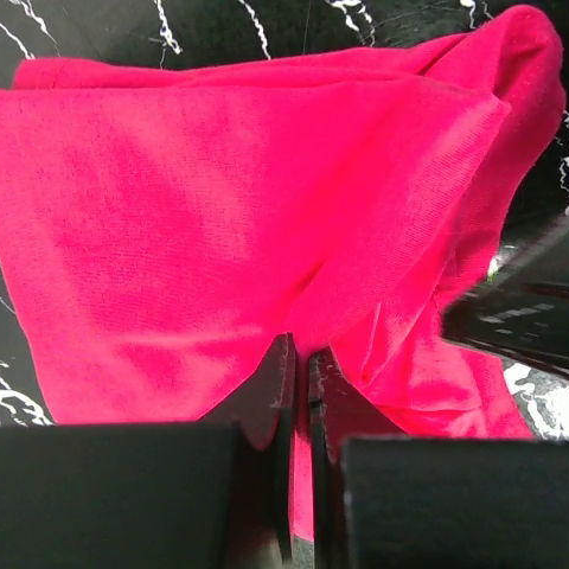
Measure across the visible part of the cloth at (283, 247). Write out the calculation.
True size ≈ 20.2 cm
Opposite edges: (5, 278), (502, 224)
Size in pixels = √((502 − 5)² + (278 − 224)²) = 500 px
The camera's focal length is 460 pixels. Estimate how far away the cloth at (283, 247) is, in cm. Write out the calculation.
Distance = focal length × true size / size in pixels = 460 × 20.2 / 500 = 18.6 cm
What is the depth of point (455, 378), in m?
0.202
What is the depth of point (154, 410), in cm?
20.8
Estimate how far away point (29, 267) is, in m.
0.185
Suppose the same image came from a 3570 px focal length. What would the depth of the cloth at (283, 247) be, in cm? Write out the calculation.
Distance = focal length × true size / size in pixels = 3570 × 20.2 / 500 = 144.2 cm
